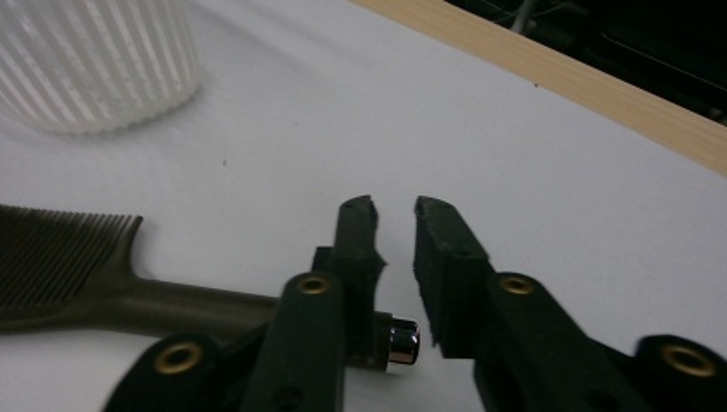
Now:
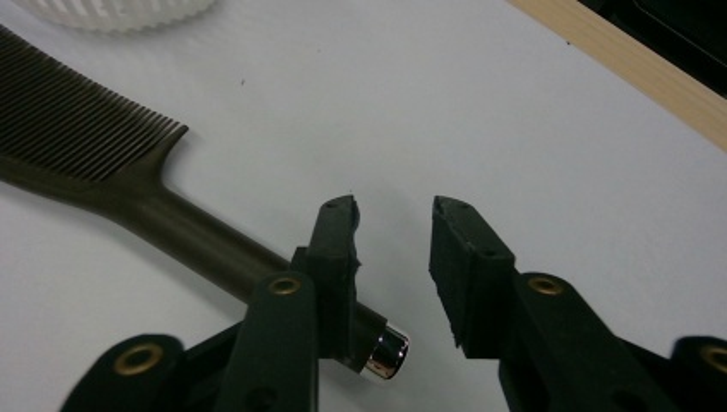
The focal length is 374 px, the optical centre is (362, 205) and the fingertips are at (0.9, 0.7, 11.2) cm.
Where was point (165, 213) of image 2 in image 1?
[152, 297]
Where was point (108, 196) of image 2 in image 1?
[86, 305]
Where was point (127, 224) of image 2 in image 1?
[115, 325]
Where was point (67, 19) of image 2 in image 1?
[58, 126]
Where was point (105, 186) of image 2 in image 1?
[79, 297]
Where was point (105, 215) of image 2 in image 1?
[89, 327]
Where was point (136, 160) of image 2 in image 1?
[102, 263]
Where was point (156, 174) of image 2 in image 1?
[128, 268]
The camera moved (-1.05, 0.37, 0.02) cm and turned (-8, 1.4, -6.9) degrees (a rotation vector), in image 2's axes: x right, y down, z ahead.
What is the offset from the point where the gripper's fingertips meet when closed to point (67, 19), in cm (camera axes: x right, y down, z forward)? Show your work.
Match in image 1: (58, 126)
Lens distortion: small
Without the rotation = (58, 126) rotated by (8, -1.4, 6.9) degrees = (43, 27)
Parallax in x = 43 - 67 = -24 px
Pixels from centre = 43 - 362 = -319 px
Depth = (focal length · move right - pixels from centre · move ahead) / parallax = (374 · (-1.05) - (-319) · 0.02) / (-24) = (-392.7 - (-6.38)) / (-24) = -386.32 / (-24) = 16.1 cm
Right of the camera = (x - centre x) · depth / focal length = (67 - 362) · 16.1 / 374 = -12.7 cm
Down from the camera = (y - centre y) · depth / focal length = (19 - 205) · 16.1 / 374 = -8.0 cm
Offset = (right, down, depth) - fingertips = (-12.7, -8.0, 16.1) - (0.9, 0.7, 11.2) = (-13.6, -8.7, 4.9) cm
Is that point where the fingertips would close? no
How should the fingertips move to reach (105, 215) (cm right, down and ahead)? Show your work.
Match in image 1: (89, 327)
Lens distortion: small
Without the rotation = (89, 327) rotated by (8, -1.4, 6.9) degrees = (73, 240)
Parallax in x = 73 - 105 = -32 px
Pixels from centre = 73 - 362 = -289 px
Depth = (focal length · move right - pixels from centre · move ahead) / parallax = (374 · (-1.05) - (-289) · 0.02) / (-32) = (-392.7 - (-5.78)) / (-32) = -386.92 / (-32) = 12.1 cm
Right of the camera = (x - centre x) · depth / focal length = (105 - 362) · 12.1 / 374 = -8.3 cm
Down from the camera = (y - centre y) · depth / focal length = (215 - 205) · 12.1 / 374 = 0.3 cm
Offset = (right, down, depth) - fingertips = (-8.3, 0.3, 12.1) - (0.9, 0.7, 11.2) = (-9.2, -0.4, 0.9) cm
Is that point where the fingertips would close? no
